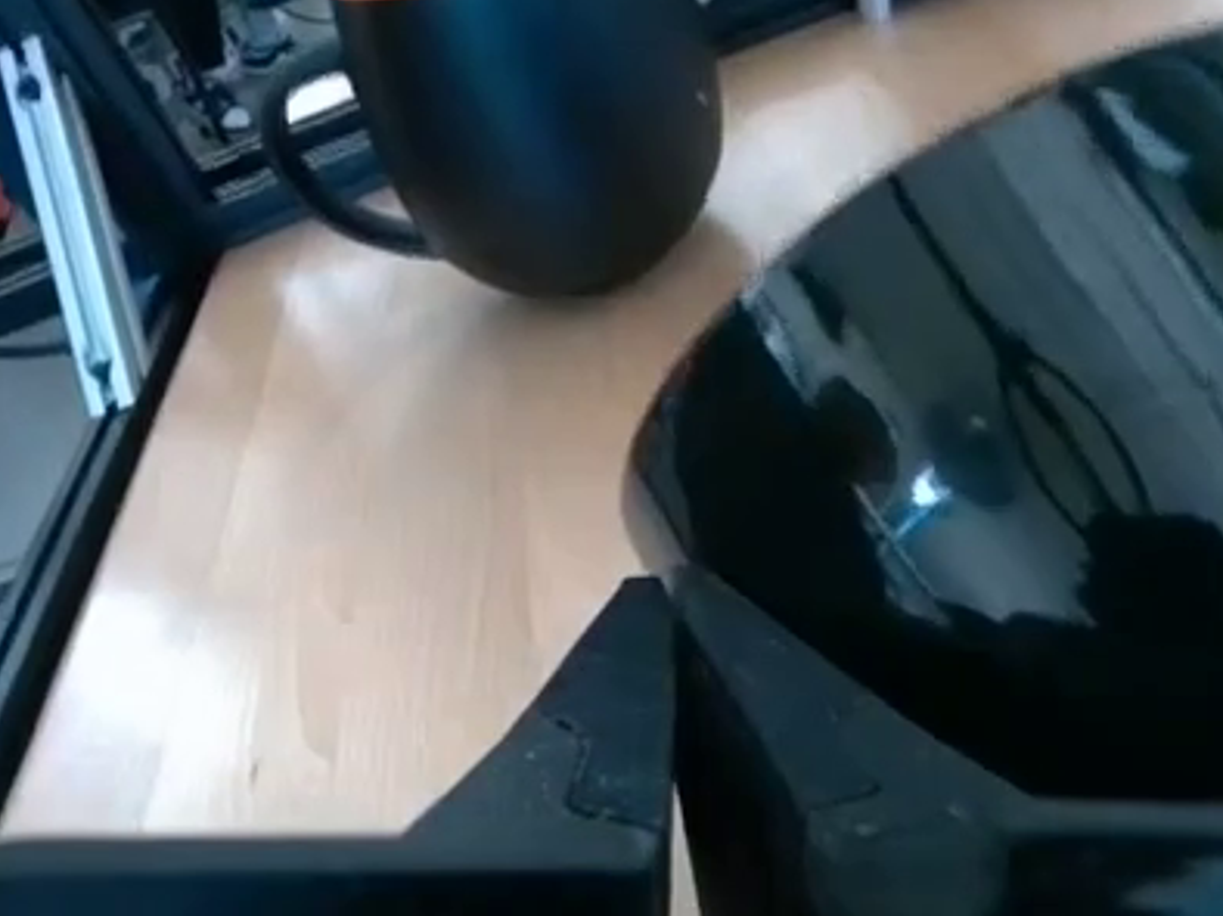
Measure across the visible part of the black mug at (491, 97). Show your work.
Real size ≈ 13.2 cm
Edge pixels: (265, 97), (718, 97)
Apparent size = 718 − 265 = 453 px
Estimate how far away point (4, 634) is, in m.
0.30
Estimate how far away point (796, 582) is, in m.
0.10
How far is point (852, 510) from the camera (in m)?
0.10
